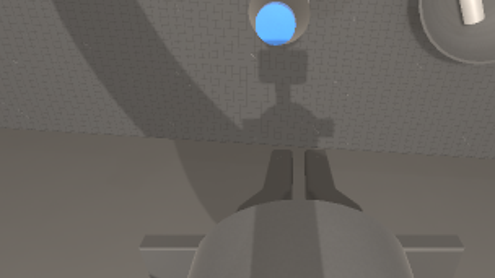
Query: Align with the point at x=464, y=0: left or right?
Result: right
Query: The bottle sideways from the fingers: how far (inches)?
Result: 0.6 inches left
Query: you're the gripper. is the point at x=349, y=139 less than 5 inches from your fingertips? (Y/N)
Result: N
